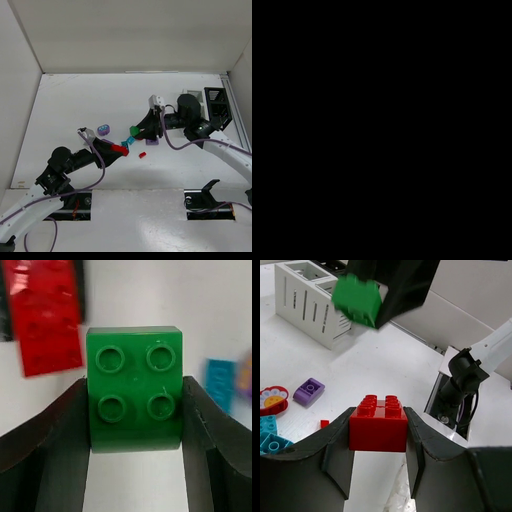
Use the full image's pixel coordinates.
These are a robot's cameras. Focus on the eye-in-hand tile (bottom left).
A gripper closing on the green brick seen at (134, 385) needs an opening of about 3.1 centimetres.
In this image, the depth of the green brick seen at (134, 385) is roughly 13.1 centimetres.
